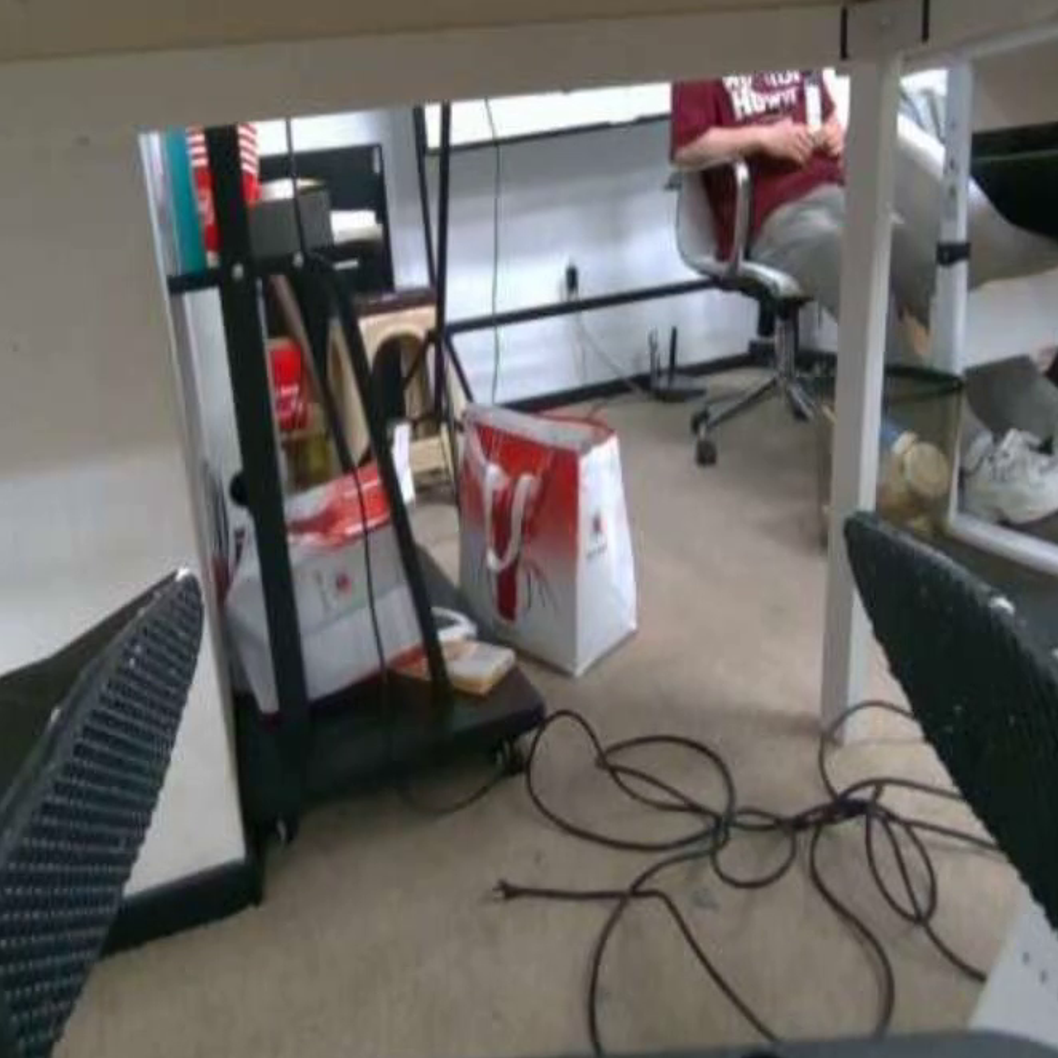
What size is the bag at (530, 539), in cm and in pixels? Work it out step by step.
True span ~ 30.5 cm
Edges: (461, 542), (630, 536)
Span in the image = sqrt((630 - 461)**2 + (542 - 536)**2) = 169 px
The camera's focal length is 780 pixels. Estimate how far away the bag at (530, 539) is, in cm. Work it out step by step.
Distance = focal length * true span / span in the image = 780 * 30.5 / 169 = 140.8 cm
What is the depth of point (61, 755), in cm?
7.8
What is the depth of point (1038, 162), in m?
1.891
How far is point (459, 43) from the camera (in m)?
0.697
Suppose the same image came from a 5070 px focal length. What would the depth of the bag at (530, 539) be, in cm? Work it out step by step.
Distance = focal length * true span / span in the image = 5070 * 30.5 / 169 = 915.0 cm
